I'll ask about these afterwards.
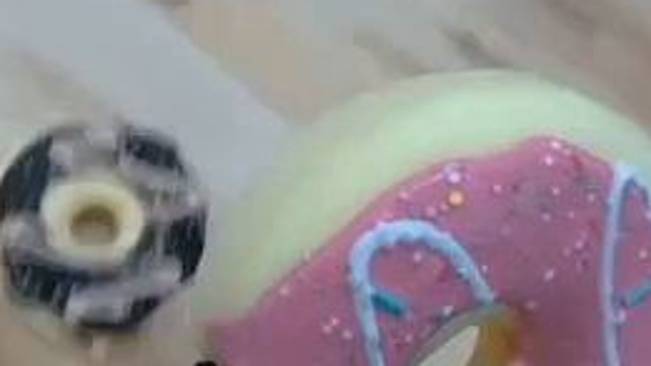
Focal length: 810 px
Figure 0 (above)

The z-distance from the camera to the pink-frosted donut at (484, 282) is 10 cm.
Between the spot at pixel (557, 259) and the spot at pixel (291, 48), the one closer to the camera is the spot at pixel (557, 259).
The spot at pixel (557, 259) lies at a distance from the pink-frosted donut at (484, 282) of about 1 cm.
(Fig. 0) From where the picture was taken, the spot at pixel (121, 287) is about 28 cm away.
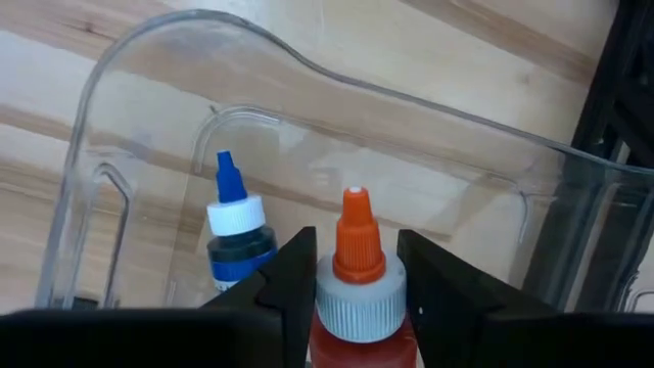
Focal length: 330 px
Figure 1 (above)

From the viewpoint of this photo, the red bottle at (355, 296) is 9 cm away.
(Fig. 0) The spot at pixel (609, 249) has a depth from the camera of 11 cm.
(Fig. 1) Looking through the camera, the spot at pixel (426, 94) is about 21 cm away.
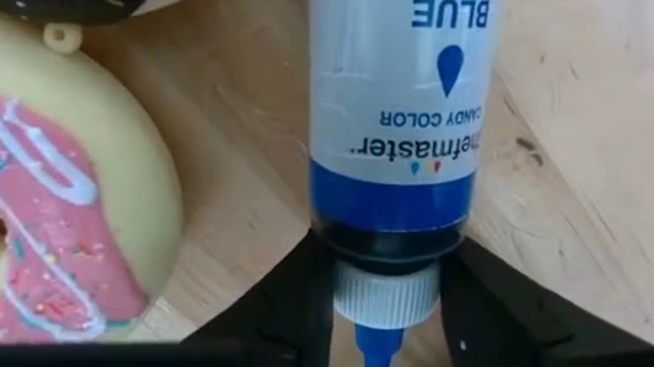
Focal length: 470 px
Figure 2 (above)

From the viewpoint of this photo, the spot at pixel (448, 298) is 9 cm away.
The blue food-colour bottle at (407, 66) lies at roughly 8 cm from the camera.
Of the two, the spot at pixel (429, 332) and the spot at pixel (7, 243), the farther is the spot at pixel (429, 332).
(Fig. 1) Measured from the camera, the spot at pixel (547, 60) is 23 cm away.
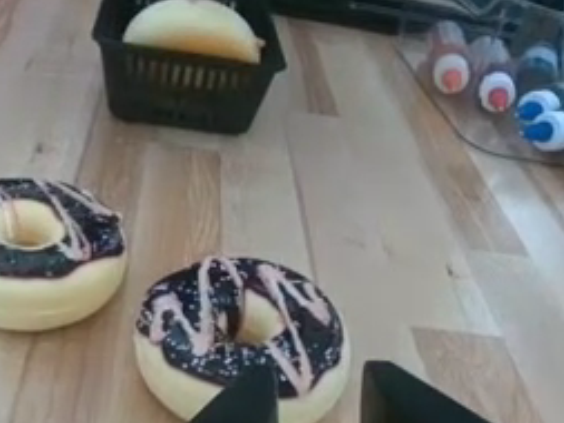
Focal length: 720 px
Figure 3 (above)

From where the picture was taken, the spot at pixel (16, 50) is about 51 cm away.
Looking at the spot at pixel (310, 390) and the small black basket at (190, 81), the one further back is the small black basket at (190, 81).
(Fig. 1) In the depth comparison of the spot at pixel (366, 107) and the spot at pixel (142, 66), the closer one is the spot at pixel (142, 66).
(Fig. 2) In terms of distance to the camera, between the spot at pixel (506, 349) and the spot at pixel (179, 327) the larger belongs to the spot at pixel (179, 327).
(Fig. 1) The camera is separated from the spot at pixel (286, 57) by 19 cm.
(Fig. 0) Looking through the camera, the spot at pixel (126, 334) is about 28 cm away.
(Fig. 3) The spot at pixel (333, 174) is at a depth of 45 cm.
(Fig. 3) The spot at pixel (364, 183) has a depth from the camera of 45 cm.
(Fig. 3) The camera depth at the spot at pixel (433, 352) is 32 cm.
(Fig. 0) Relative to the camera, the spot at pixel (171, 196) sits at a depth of 29 cm.
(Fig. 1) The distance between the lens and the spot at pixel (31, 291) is 18 cm.
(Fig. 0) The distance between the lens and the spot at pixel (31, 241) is 28 cm.
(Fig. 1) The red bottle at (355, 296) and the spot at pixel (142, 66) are 17 cm apart.
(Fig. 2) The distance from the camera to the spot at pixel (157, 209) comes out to 10 cm.
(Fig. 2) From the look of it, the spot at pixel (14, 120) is 8 cm from the camera.
